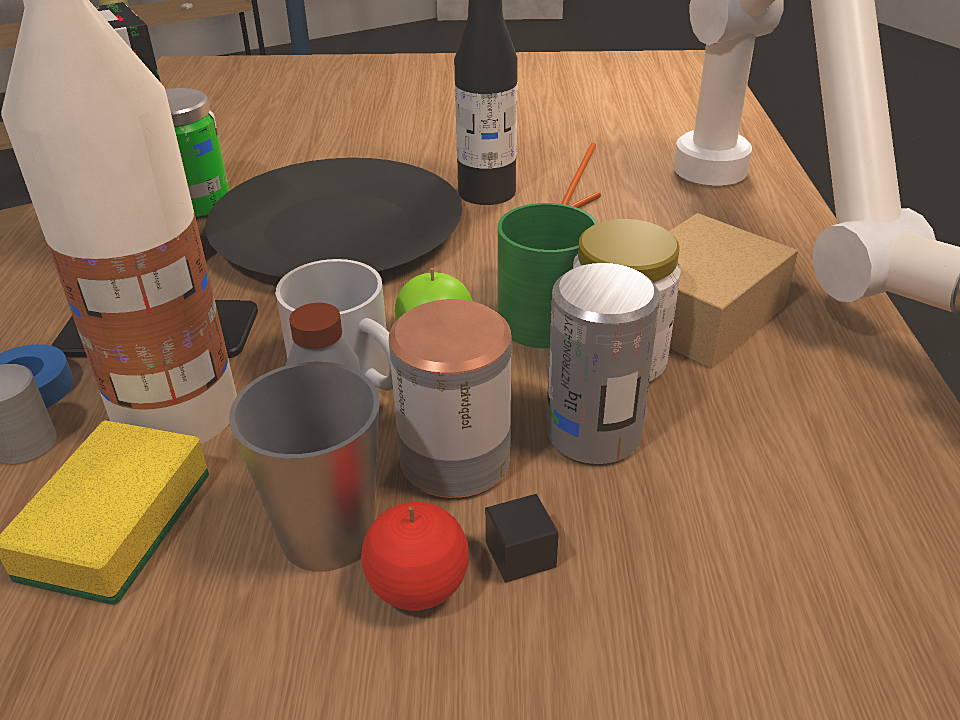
Question: Which is at less depth: the cup at [319, 484] or the mug at [535, 267]?
Answer: The cup.

Question: Is the box at [725, 287] further away from the camera than the block at [521, 537]? Write 1 for yes and 0 for no.
Answer: 1

Question: The spot at [809, 163] — depth?
Answer: 252 cm.

Question: I need to know which is nearer the camera, the spot at [950, 430] or the spot at [540, 570].
Answer: The spot at [540, 570].

